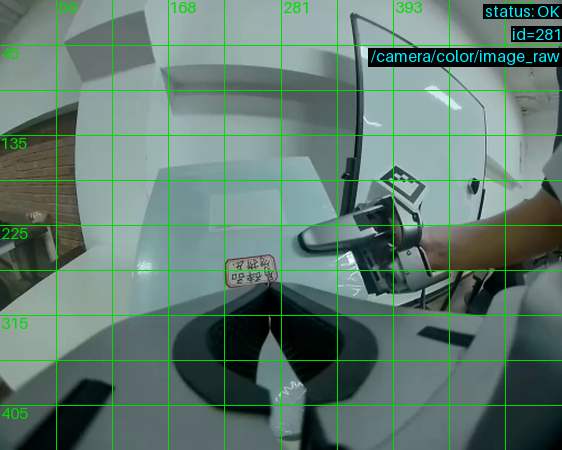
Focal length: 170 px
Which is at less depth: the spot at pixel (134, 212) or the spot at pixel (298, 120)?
The spot at pixel (134, 212)
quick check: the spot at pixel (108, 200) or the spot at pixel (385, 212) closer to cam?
The spot at pixel (385, 212)
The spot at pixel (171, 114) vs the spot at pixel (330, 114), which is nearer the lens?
The spot at pixel (171, 114)
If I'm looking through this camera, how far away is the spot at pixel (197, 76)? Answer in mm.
471 mm
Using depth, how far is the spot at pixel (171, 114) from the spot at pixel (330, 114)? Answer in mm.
743 mm
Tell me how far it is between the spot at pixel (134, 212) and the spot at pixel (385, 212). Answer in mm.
739 mm
